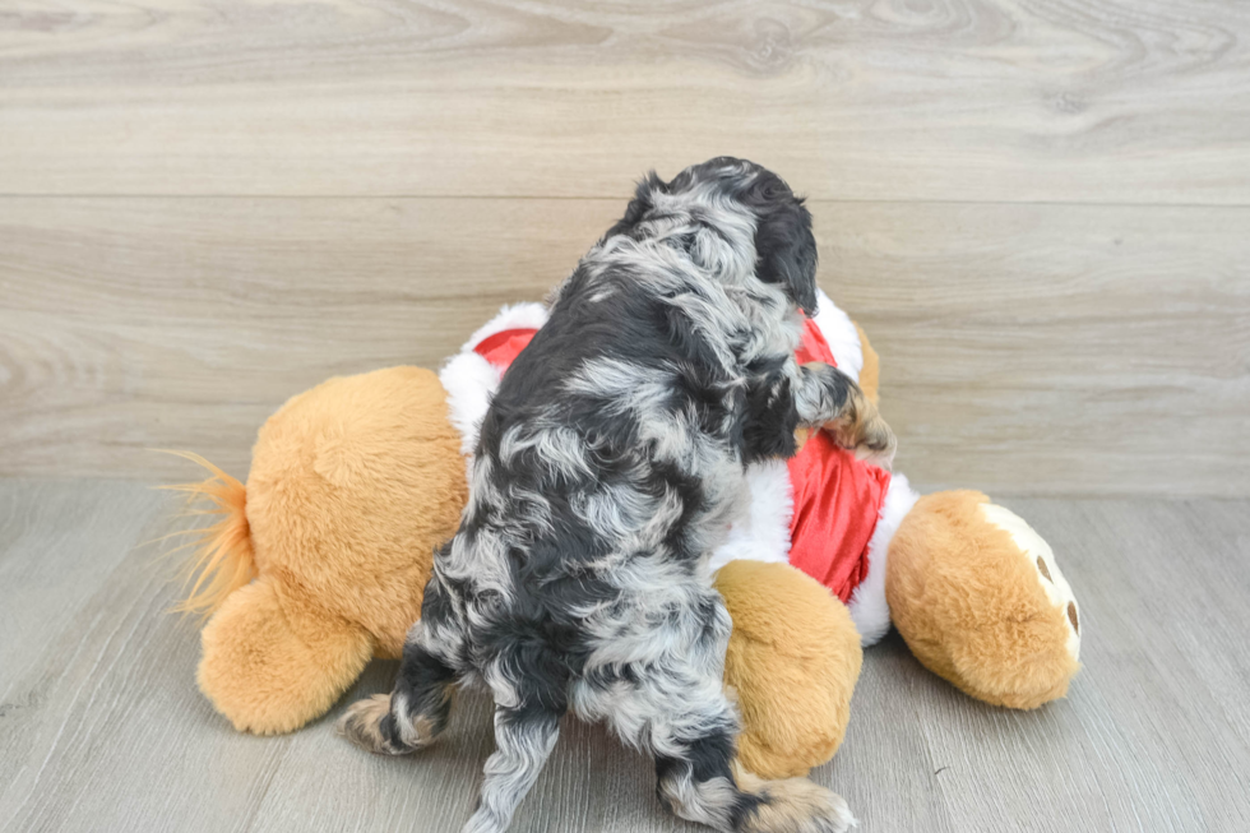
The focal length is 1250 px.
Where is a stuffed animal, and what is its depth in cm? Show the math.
Position in the image: (773, 561)
Opposite edges: (205, 530), (1073, 600)
Size in the image = √((1073 − 205)² + (600 − 530)²) = 871 px
Actual size ≈ 43.6 cm
Distance from the camera = focal length × actual size ÷ size in the image = 1250 × 43.6 ÷ 871 = 62.6 cm
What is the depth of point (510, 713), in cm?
54.1
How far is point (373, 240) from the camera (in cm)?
73.9
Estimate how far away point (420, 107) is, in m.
0.708
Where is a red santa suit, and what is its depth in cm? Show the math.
Position in the image: (787, 495)
Opposite edges: (466, 342), (890, 537)
Size in the image = √((890 − 466)² + (537 − 342)²) = 467 px
Actual size ≈ 24.8 cm
Distance from the camera = focal length × actual size ÷ size in the image = 1250 × 24.8 ÷ 467 = 66.4 cm
